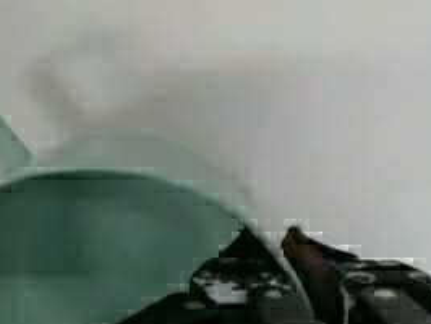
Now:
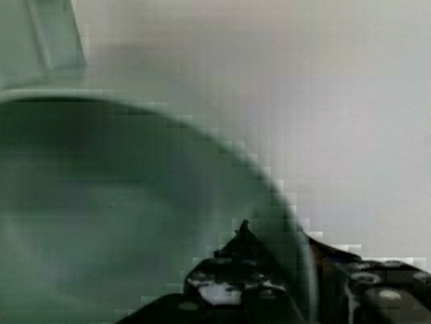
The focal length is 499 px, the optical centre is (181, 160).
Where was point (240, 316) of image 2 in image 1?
on the gripper
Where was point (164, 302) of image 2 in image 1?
on the gripper
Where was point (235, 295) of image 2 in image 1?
on the gripper
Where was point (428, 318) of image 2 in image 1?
on the gripper
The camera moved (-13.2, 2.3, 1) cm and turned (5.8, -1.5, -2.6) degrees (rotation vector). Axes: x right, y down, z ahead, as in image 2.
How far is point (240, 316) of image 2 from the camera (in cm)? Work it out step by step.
Match in image 1: it moves with the camera, so can't triangulate
Depth by eye ~ 10.3 cm
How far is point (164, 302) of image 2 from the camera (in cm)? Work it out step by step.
Match in image 1: it moves with the camera, so can't triangulate
Depth by eye ~ 10.8 cm
